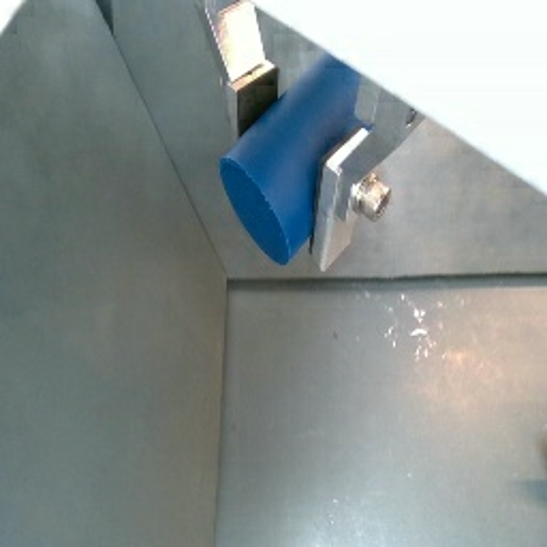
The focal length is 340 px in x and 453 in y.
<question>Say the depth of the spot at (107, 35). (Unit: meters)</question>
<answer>~0.28 meters</answer>
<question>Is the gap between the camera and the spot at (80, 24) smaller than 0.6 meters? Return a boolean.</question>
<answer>true</answer>
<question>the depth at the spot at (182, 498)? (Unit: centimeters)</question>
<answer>~22 centimeters</answer>
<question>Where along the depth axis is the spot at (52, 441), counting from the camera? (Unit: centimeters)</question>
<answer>~17 centimeters</answer>
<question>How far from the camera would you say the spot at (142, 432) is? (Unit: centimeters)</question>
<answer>~21 centimeters</answer>
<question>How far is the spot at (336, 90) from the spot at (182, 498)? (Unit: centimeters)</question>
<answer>~20 centimeters</answer>
